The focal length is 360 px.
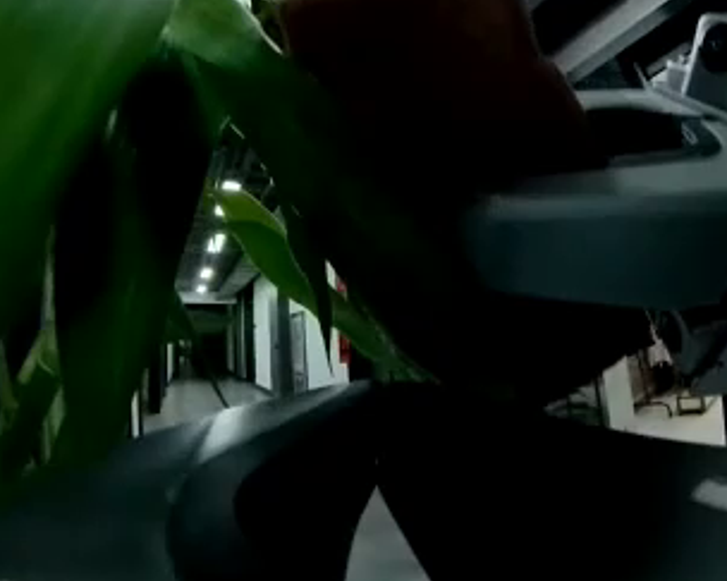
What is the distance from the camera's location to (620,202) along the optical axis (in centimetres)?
6.9

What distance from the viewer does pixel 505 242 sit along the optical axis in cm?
8.2

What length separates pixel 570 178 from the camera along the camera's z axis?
8.1 centimetres

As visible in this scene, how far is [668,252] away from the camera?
0.070 meters

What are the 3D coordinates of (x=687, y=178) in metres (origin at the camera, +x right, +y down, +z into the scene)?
(0.079, -0.023, 0.066)

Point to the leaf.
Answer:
(331, 228)

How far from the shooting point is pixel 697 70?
9.5cm

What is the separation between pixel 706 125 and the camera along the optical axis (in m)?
0.089

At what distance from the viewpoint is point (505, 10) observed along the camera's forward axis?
63 millimetres

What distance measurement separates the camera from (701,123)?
90 mm
